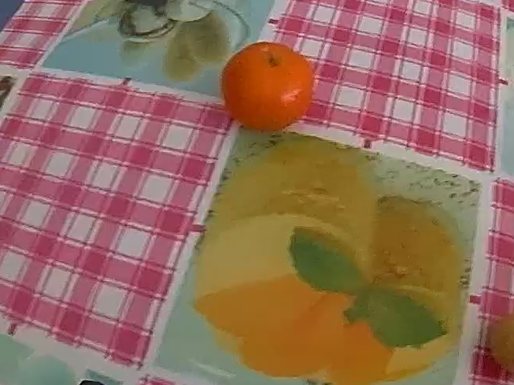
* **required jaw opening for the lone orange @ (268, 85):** 1.5 inches.
